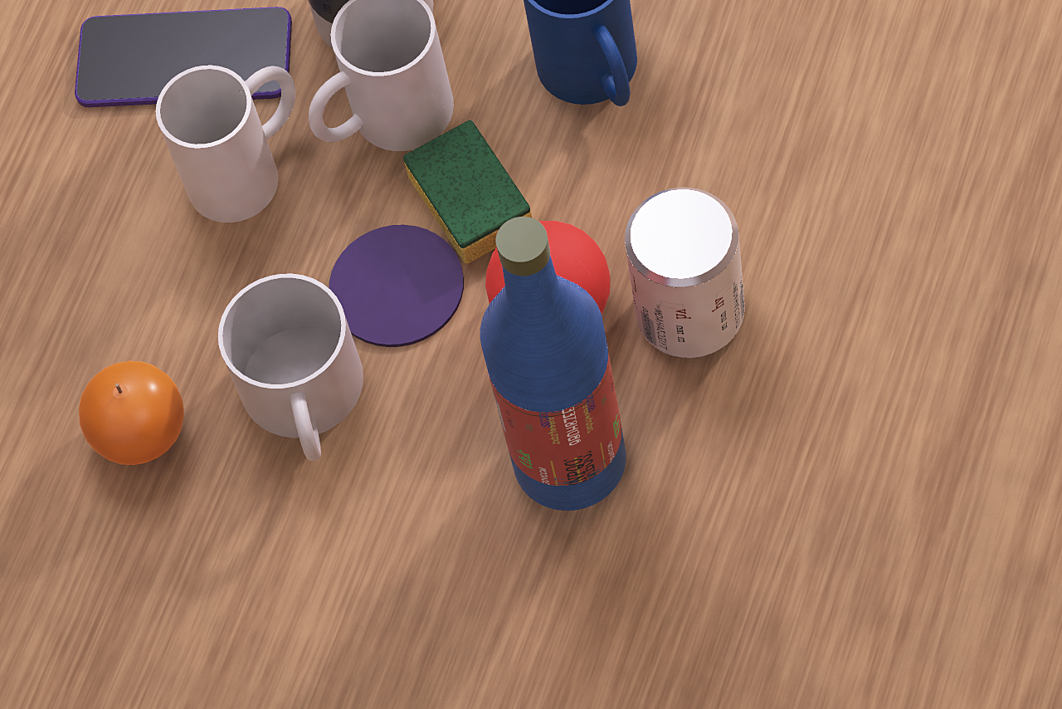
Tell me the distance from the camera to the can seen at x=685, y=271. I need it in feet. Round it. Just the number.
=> 6
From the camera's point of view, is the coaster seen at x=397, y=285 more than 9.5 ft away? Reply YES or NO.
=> NO
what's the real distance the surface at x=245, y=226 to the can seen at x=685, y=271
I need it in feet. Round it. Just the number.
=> 1
